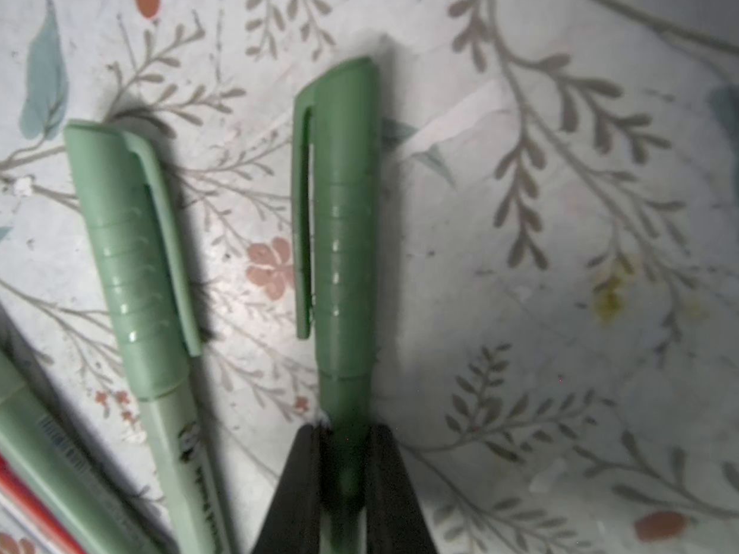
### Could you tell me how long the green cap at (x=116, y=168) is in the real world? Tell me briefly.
Roughly 5.5 centimeters.

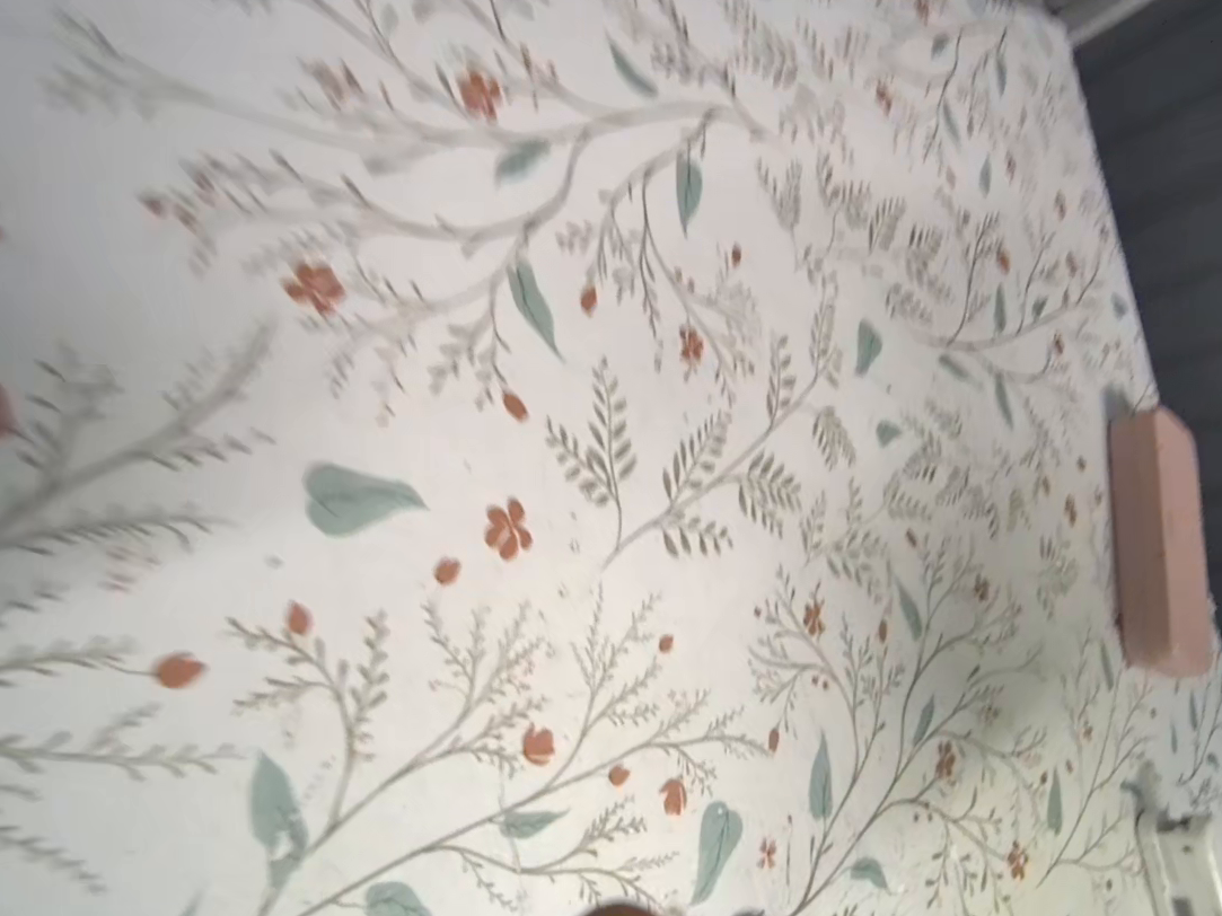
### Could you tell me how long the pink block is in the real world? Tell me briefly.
Roughly 16.1 centimeters.

